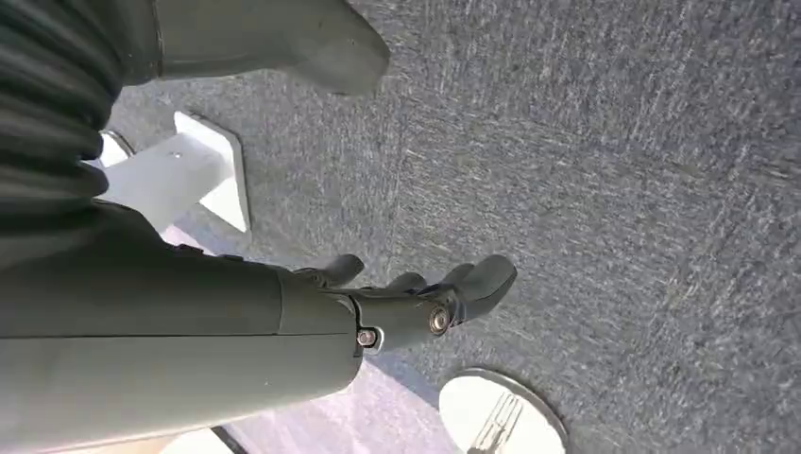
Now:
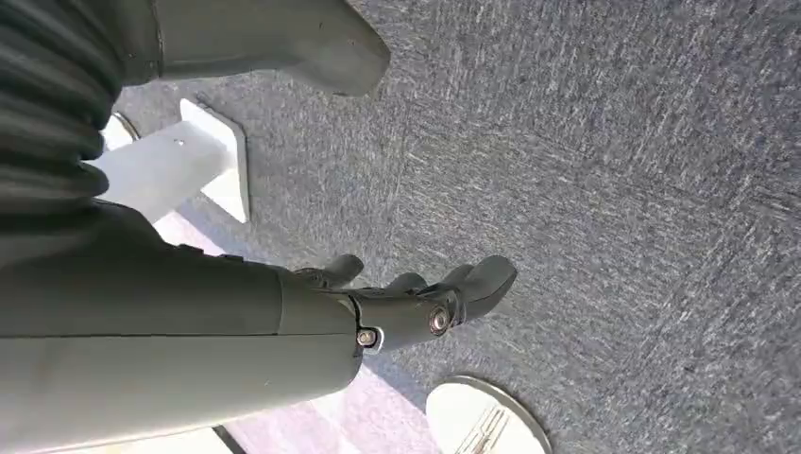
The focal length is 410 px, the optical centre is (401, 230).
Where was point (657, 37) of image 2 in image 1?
[647, 15]
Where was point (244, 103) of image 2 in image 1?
[238, 112]
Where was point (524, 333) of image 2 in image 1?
[533, 320]
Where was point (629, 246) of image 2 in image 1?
[632, 225]
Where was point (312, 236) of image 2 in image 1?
[313, 240]
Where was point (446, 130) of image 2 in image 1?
[442, 123]
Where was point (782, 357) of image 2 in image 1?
[791, 324]
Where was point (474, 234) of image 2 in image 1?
[476, 225]
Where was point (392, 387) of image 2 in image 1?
[403, 385]
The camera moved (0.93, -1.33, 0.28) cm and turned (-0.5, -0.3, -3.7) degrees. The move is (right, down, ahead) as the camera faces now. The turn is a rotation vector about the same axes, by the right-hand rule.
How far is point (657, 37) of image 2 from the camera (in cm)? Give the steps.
In image 1: (647, 15)
Lens distortion: small
Without the rotation = (647, 15) rotated by (0.5, 0.3, 3.7) degrees = (665, 26)
Shift in y = 26 - 37 = -11 px
Pixels from centre = 26 - 230 = -204 px
Depth = (focal length * move down - pixels from centre * move ahead) / shift = (410 * (-1.33) - (-204) * 0.28) / (-11) = (-545.3 - (-57.12)) / (-11) = -488.18 / (-11) = 44.4 cm
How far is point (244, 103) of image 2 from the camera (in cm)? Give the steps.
In image 1: (238, 112)
Lens distortion: small
Without the rotation = (238, 112) rotated by (0.5, 0.3, 3.7) degrees = (248, 98)
Shift in y = 98 - 103 = -5 px, too small to triangulate
Depth ≈ 96.3 cm
